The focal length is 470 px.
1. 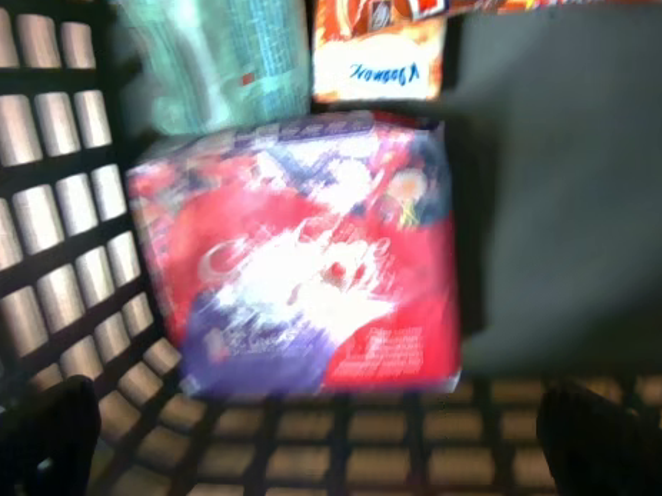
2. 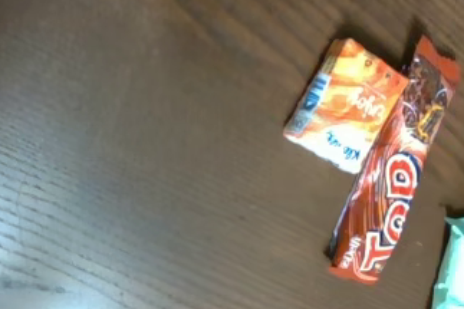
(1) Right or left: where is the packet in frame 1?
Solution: left
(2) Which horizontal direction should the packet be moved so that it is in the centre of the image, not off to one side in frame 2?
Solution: left
